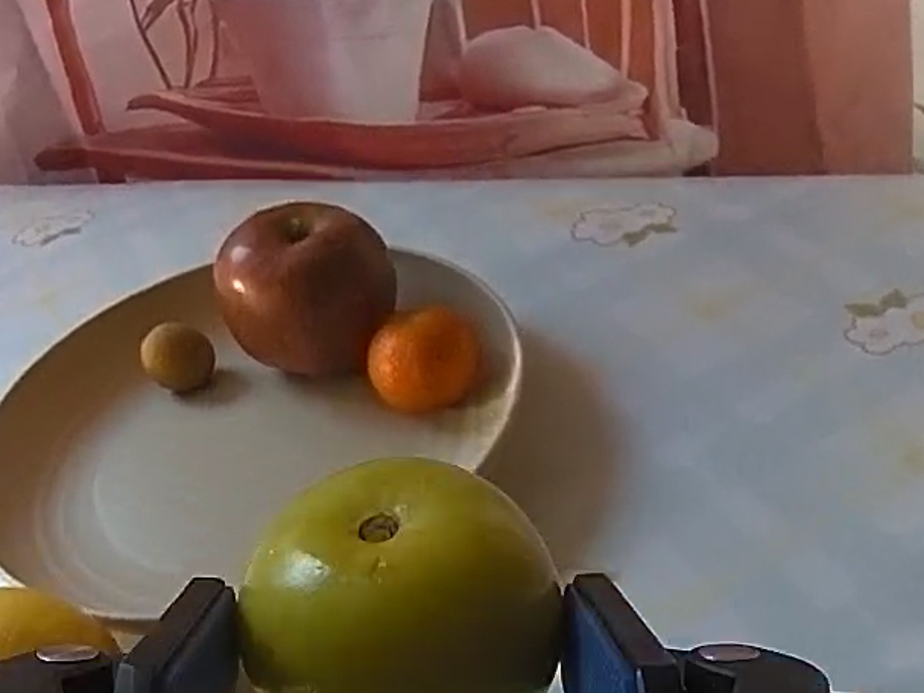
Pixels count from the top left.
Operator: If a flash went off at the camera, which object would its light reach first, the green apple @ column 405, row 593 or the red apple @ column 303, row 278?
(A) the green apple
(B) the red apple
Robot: A
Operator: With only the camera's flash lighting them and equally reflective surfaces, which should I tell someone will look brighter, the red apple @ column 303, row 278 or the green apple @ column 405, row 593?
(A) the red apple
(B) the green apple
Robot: B
